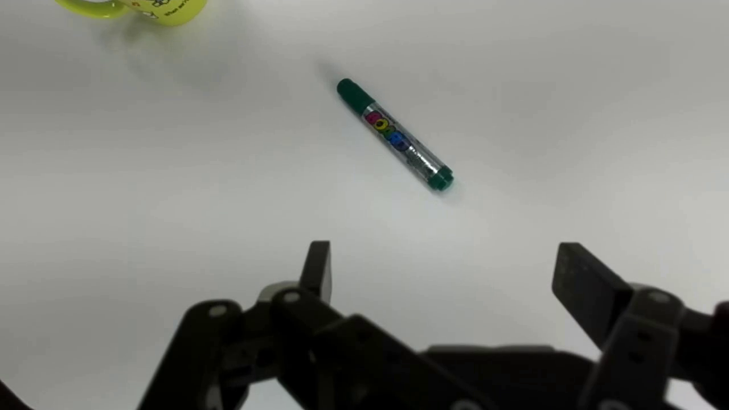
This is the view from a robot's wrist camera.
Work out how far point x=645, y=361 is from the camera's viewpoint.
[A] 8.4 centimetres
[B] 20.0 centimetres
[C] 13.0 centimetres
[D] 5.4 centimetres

A

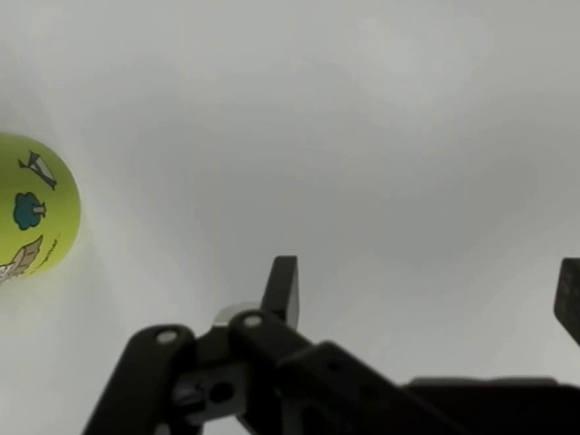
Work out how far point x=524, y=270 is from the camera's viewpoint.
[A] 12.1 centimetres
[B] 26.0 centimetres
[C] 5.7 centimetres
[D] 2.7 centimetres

B

